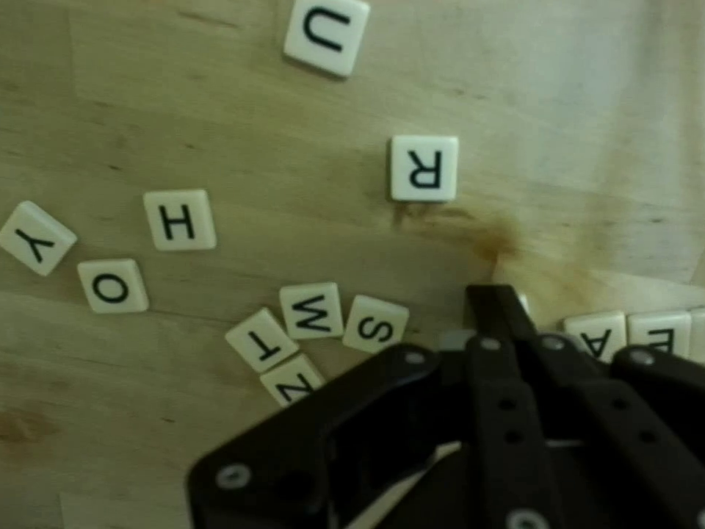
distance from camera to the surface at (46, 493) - 23.5 cm
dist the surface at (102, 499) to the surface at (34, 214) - 12.8 cm
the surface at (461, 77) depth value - 14.5 cm
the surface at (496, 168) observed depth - 15.4 cm
